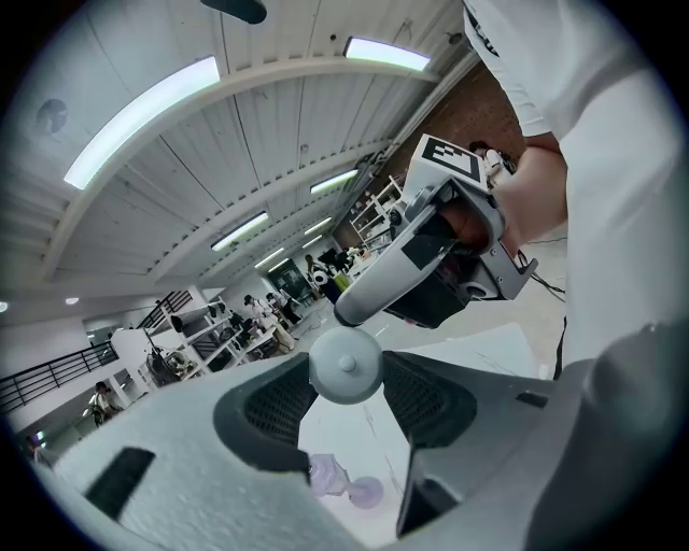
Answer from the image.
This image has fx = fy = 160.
- the disc at (346, 364) camera depth: 8.7 centimetres.
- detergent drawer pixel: No detergent drawer in view.
